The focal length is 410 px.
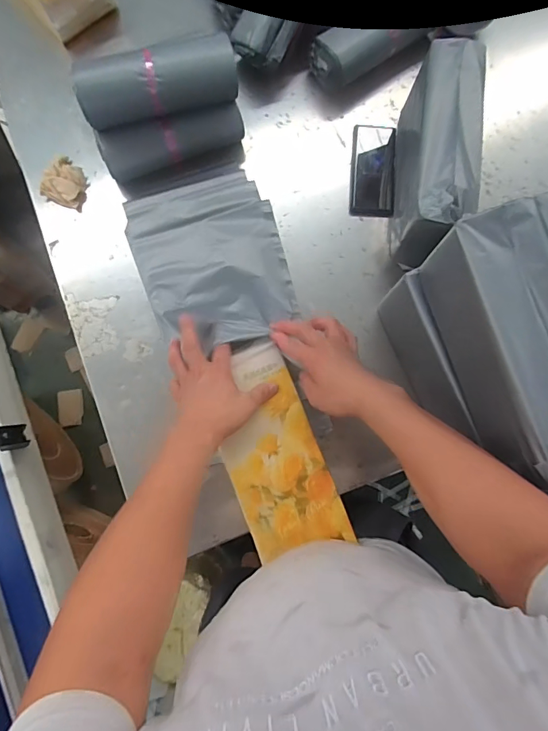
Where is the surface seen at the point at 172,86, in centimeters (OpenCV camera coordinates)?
(-15.4, -42.2, 62.5)

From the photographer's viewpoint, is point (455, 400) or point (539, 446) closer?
point (539, 446)

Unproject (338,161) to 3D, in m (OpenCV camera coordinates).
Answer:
(0.117, -0.373, 0.757)

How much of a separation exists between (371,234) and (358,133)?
0.647 feet

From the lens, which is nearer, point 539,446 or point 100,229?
point 539,446

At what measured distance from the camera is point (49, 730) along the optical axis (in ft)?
0.899

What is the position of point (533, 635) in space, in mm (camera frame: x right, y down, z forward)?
(146, 152, 232)

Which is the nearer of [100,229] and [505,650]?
[505,650]

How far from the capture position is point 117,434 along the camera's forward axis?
67.0 centimetres

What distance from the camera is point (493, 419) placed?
19.07 inches

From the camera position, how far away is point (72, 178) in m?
0.716

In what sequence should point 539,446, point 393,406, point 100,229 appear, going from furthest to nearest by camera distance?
point 100,229
point 393,406
point 539,446

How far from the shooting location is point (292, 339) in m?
0.568

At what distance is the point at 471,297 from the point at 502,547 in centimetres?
25.9

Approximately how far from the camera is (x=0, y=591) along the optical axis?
2.455 feet

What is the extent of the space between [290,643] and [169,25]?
1065 mm

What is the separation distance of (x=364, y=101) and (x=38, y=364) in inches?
55.25

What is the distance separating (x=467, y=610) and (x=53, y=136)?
0.932 meters

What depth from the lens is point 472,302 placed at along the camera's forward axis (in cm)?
46.4

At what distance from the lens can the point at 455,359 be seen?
53.2 cm

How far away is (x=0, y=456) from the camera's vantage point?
80.2 cm

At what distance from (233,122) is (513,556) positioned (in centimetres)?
72.9

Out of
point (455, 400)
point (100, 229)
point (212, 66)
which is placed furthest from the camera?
point (100, 229)
